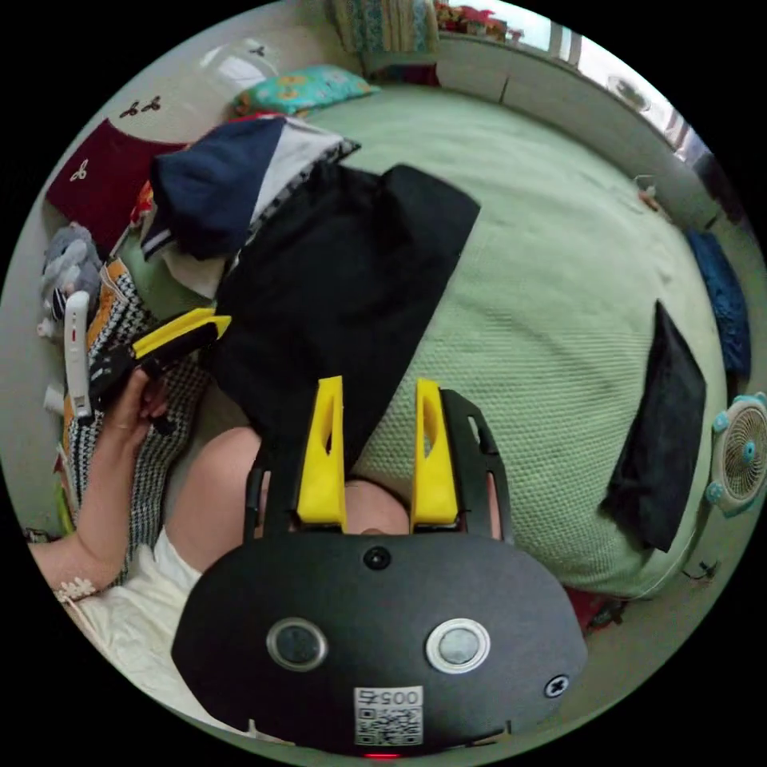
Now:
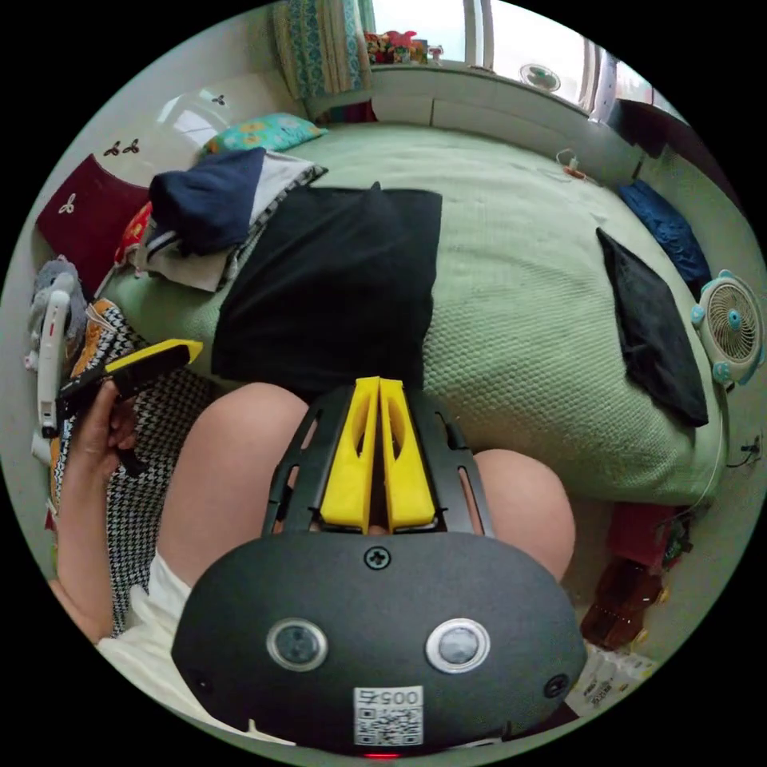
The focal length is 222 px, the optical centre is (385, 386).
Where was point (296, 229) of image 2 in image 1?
[298, 241]
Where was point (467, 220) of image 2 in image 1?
[507, 261]
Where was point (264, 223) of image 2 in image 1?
[269, 217]
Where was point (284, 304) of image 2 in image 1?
[270, 353]
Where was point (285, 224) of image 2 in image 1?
[288, 229]
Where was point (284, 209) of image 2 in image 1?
[292, 203]
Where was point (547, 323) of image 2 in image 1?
[543, 440]
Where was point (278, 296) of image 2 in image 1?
[265, 341]
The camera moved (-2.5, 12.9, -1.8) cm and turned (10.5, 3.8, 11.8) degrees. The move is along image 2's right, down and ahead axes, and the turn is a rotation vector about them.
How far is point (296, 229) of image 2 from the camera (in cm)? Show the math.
Match in image 1: (298, 241)
Lens distortion: too large to triangulate
Depth: about 28.1 cm
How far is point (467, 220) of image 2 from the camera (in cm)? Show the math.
Match in image 1: (507, 261)
Lens distortion: too large to triangulate
Depth: about 29.2 cm
